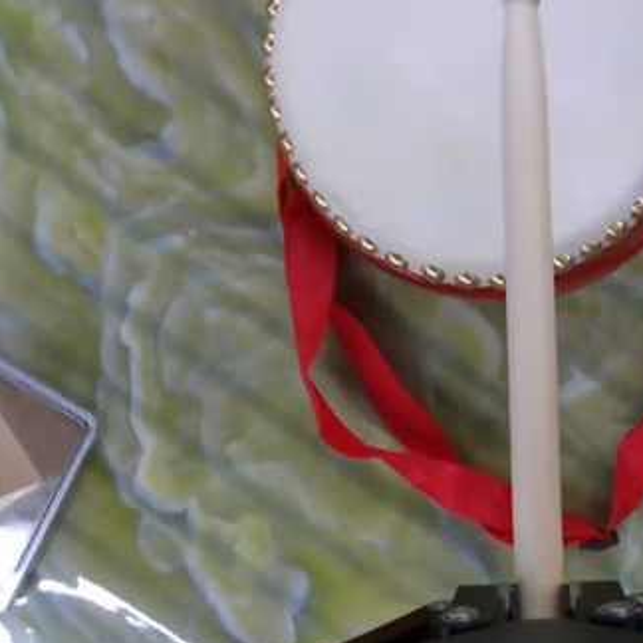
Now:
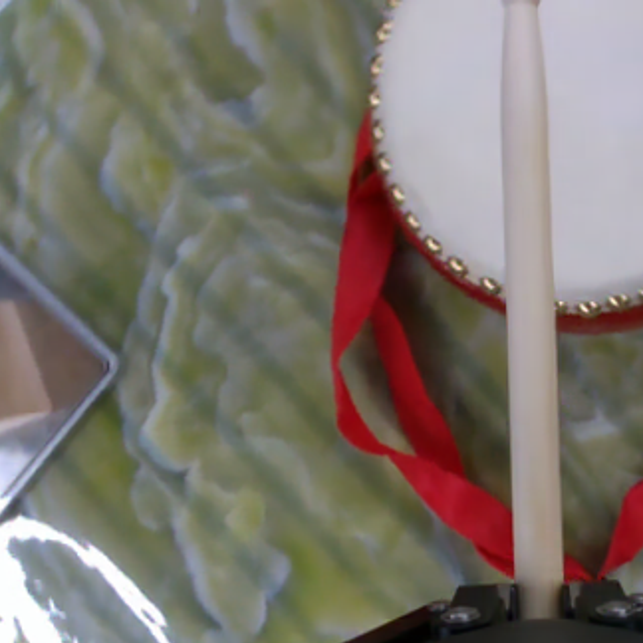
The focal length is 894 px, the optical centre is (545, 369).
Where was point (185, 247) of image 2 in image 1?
[134, 295]
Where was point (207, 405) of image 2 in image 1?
[192, 444]
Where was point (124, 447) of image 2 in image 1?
[121, 500]
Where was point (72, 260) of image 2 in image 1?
[27, 331]
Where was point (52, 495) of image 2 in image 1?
[63, 559]
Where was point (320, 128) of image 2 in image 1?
[239, 147]
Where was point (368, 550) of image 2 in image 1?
[379, 551]
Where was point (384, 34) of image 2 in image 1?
[269, 45]
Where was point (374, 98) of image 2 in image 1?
[275, 111]
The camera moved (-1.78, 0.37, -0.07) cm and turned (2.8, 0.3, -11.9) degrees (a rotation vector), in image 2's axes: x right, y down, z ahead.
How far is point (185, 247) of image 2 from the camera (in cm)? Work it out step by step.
Same point in image 1: (134, 295)
Lens distortion: small
Corrected for the turn = (134, 295) rotated by (-2.8, -0.3, 11.9) degrees = (150, 255)
Parallax in x = 150 - 185 = -35 px
Pixels from centre = 150 - 545 = -395 px
Depth = (focal length * move right - pixels from centre * move ahead) / parallax = (894 * (-1.78) - (-395) * (-0.07)) / (-35) = (-1591.32 - 27.65) / (-35) = -1618.97 / (-35) = 46.3 cm
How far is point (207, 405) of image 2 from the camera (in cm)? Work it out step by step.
Same point in image 1: (192, 444)
Lens distortion: small
Corrected for the turn = (192, 444) rotated by (-2.8, -0.3, 11.9) degrees = (173, 413)
Parallax in x = 173 - 207 = -34 px
Pixels from centre = 173 - 545 = -372 px
Depth = (focal length * move right - pixels from centre * move ahead) / parallax = (894 * (-1.78) - (-372) * (-0.07)) / (-34) = (-1591.32 - 26.04) / (-34) = -1617.36 / (-34) = 47.6 cm
